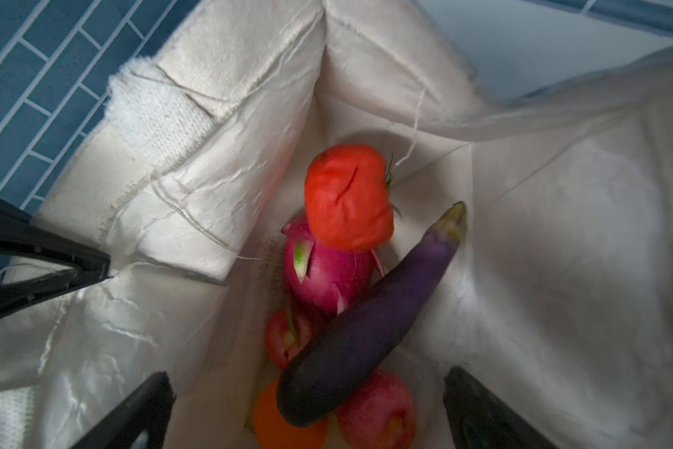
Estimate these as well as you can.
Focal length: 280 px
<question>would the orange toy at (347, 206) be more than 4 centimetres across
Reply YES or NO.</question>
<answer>YES</answer>
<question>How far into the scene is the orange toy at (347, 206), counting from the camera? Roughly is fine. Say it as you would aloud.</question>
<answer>Nineteen centimetres</answer>
